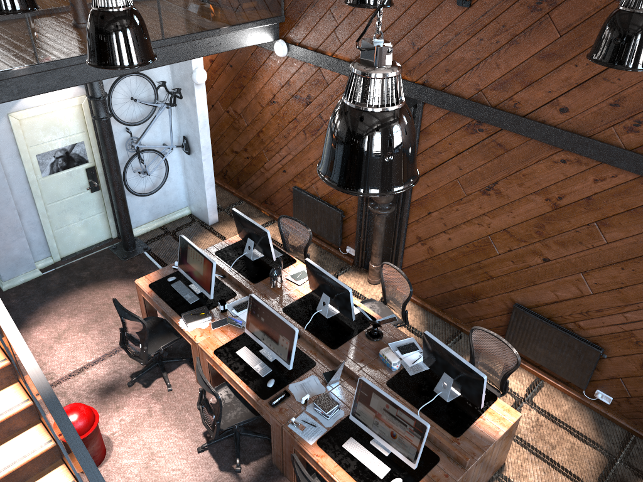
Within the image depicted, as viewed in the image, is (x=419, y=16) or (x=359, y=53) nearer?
(x=419, y=16)

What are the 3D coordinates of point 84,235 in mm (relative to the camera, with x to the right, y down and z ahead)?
(-3497, -88, 8216)

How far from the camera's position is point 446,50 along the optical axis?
5.73 m

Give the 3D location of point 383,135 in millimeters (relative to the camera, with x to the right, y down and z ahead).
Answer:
(245, -413, 2188)

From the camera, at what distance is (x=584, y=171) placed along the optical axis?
17.0 ft

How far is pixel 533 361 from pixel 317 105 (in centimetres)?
420

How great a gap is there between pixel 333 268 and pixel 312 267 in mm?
2083

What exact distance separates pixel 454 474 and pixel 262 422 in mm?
2129

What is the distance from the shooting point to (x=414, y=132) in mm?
2287

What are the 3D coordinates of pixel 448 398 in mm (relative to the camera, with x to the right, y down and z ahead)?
(1195, 1484, 5234)

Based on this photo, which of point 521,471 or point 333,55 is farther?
point 333,55

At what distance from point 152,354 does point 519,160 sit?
4327mm

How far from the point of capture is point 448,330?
7.08 m

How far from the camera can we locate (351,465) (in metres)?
4.65

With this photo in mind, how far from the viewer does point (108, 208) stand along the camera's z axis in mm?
8276

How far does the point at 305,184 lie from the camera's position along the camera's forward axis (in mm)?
8282

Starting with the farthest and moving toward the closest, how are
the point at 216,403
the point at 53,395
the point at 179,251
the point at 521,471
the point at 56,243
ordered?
the point at 56,243, the point at 179,251, the point at 521,471, the point at 216,403, the point at 53,395

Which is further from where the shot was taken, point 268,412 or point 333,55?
point 333,55

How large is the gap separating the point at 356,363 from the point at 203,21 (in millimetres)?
4225

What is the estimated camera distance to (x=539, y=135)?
5320mm

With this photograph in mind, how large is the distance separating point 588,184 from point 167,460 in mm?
4834

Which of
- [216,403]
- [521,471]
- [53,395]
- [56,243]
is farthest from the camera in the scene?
[56,243]

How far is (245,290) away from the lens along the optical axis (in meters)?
6.45
